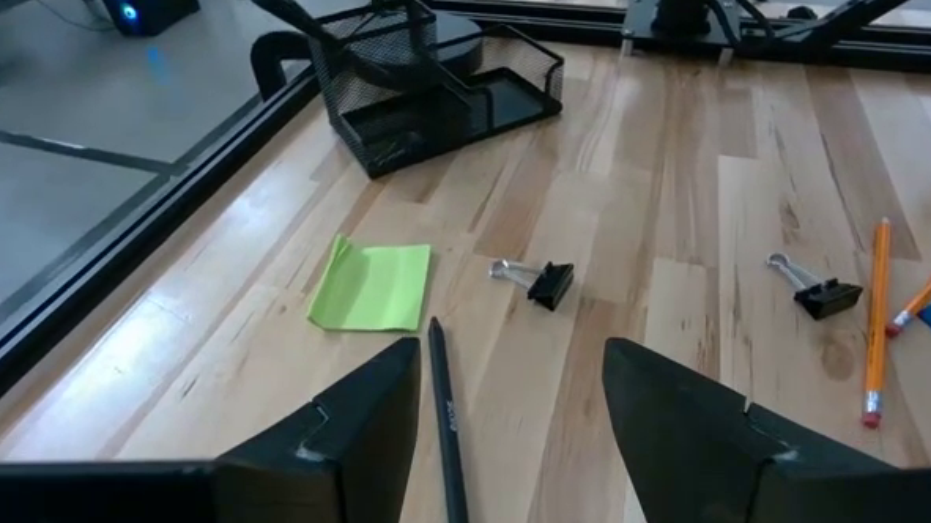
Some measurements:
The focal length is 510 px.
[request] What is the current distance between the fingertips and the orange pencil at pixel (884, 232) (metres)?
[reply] Approx. 0.391 m
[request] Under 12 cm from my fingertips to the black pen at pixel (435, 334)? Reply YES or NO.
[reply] NO
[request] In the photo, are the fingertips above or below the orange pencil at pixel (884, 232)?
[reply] Below
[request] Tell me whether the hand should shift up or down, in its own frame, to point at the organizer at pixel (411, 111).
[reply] Up
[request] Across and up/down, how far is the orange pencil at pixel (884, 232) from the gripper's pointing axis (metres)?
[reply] Right: 0.287 m and down: 0.041 m
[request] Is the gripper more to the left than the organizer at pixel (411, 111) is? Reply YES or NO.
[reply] NO
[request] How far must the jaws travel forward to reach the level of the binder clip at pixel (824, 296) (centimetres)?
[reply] Approx. 19.9 cm
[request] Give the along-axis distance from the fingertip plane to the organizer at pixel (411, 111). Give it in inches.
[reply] Approx. 16.1 in
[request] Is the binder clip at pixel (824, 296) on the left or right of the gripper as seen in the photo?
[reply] Right
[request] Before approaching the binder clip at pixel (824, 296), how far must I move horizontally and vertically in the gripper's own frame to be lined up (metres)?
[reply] Right: 0.209 m and down: 0.066 m
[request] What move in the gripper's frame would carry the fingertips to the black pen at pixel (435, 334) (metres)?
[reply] Left: 0.036 m, down: 0.089 m and forward: 0.192 m
